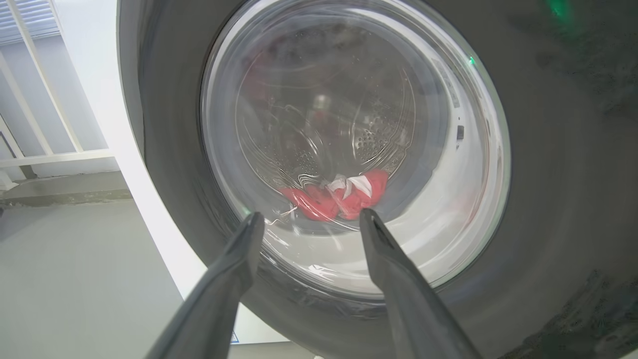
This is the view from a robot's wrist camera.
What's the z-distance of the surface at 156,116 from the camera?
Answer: 26.2 centimetres.
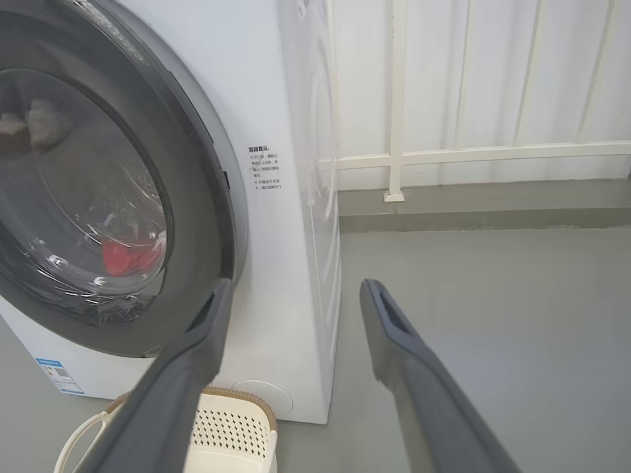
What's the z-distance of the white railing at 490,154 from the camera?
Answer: 105.1 centimetres.
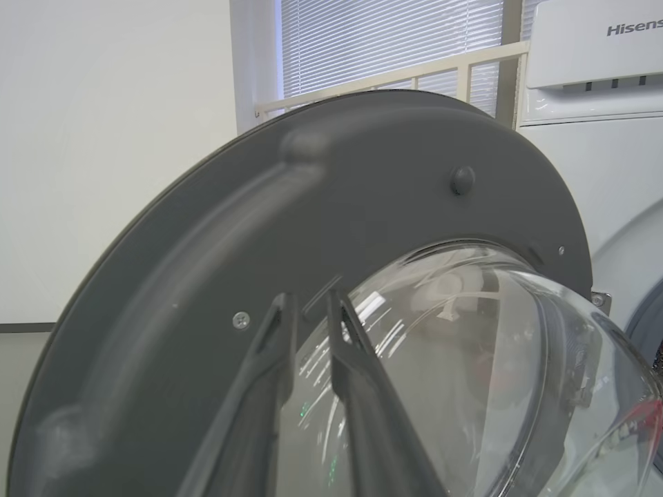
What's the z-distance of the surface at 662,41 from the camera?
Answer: 26.1 centimetres.
